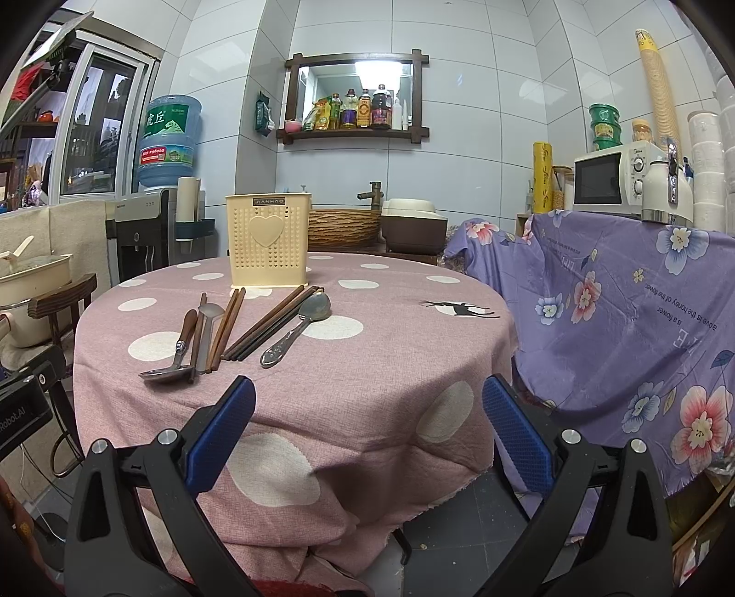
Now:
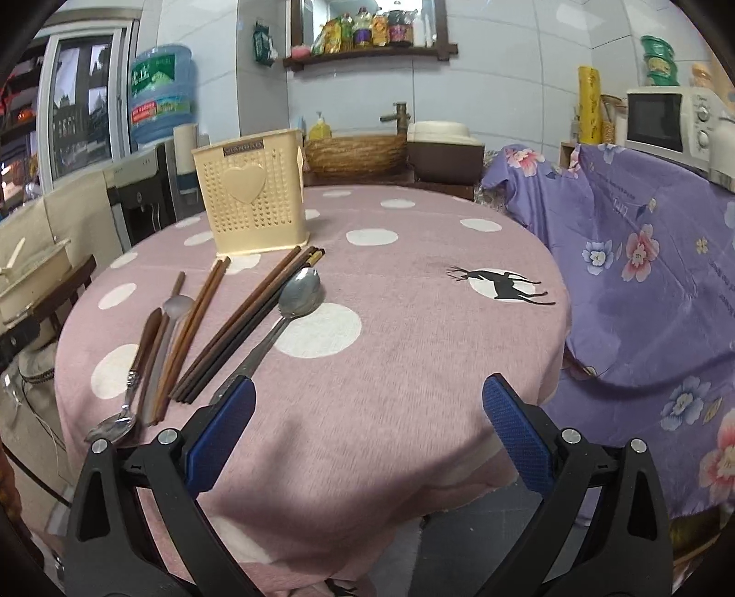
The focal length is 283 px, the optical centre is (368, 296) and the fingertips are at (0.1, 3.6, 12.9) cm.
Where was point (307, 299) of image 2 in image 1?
[322, 310]
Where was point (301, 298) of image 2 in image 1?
[318, 309]
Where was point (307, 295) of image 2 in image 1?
[321, 308]
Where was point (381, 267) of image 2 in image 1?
[369, 299]
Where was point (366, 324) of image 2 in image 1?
[366, 325]
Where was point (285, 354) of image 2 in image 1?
[311, 337]
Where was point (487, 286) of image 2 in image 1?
[448, 309]
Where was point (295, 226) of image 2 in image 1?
[301, 270]
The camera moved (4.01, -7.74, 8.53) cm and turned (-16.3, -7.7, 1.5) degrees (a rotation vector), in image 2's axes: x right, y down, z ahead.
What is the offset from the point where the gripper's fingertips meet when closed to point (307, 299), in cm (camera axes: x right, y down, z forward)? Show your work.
In image 1: (322, 310)
Lens distortion: small
With the camera's turn undone = (322, 310) rotated by (16.3, 7.7, -1.5) degrees = (359, 229)
Disparity in y = 229 - 299 = -70 px
Pixels from centre = 229 - 296 = -67 px
Depth = (focal length · move down - pixels from centre · move ahead) / disparity = (283 · (-7.74) - (-67) · 8.53) / (-70) = (-2190.42 - (-571.51)) / (-70) = -1618.91 / (-70) = 23.1 cm
Right of the camera = (x - centre x) · depth / focal length = (307 - 368) · 23.1 / 283 = -5.0 cm
Down from the camera = (y - centre y) · depth / focal length = (299 - 296) · 23.1 / 283 = 0.2 cm
From the fingertips = (right, down, depth) - fingertips = (-5.0, 0.2, 23.1) - (0.1, 3.6, 12.9) = (-5.1, -3.4, 10.2) cm
Would the fingertips close on that exact spot? no
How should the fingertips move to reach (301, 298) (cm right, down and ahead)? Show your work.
In image 1: (318, 309)
Lens distortion: small
With the camera's turn undone = (318, 309) rotated by (16.3, 7.7, -1.5) degrees = (355, 228)
Disparity in y = 228 - 298 = -70 px
Pixels from centre = 228 - 296 = -68 px
Depth = (focal length · move down - pixels from centre · move ahead) / disparity = (283 · (-7.74) - (-68) · 8.53) / (-70) = (-2190.42 - (-580.04)) / (-70) = -1610.38 / (-70) = 23.0 cm
Right of the camera ≈ -5.6 cm
Down from the camera ≈ 0.1 cm
From the fingertips = (right, down, depth) - fingertips = (-5.6, 0.1, 23.0) - (0.1, 3.6, 12.9) = (-5.7, -3.5, 10.1) cm
Would the fingertips close on that exact spot? no
